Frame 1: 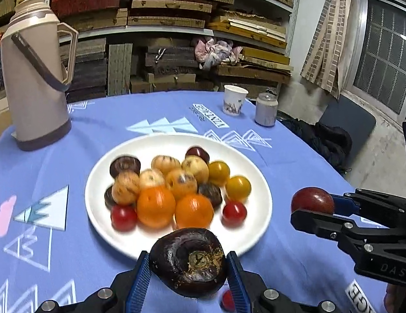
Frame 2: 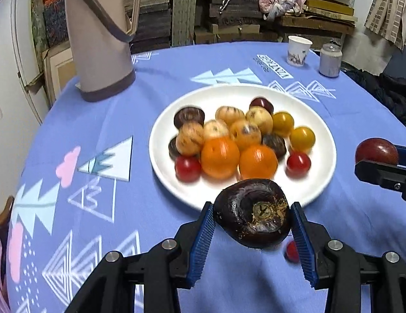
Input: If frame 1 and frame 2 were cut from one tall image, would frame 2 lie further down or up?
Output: down
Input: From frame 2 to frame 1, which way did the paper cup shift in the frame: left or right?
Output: left
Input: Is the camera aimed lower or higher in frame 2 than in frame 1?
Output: lower
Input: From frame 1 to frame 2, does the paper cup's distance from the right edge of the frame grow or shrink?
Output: shrink
